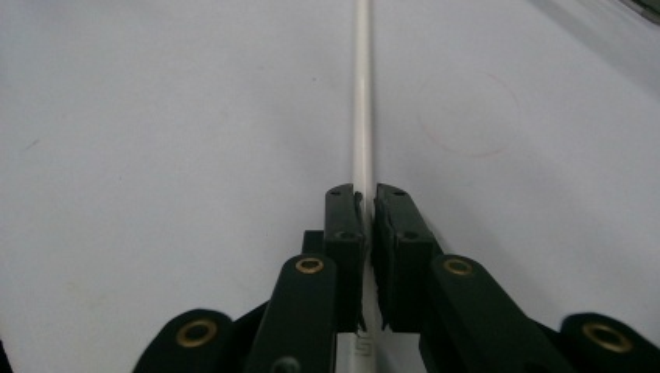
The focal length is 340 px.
Estimate the camera's range to the spot at pixel (545, 42). Roughly is fine. Tell me briefly.
I'd say 14 centimeters.

Say how far the spot at pixel (545, 33) is from the stick near (361, 94). Roughly is fine. Tell me briefly.
Somewhere around 8 centimeters.

is the spot at pixel (386, 191) more distant from the lens than the spot at pixel (545, 33)
Yes or no?
no

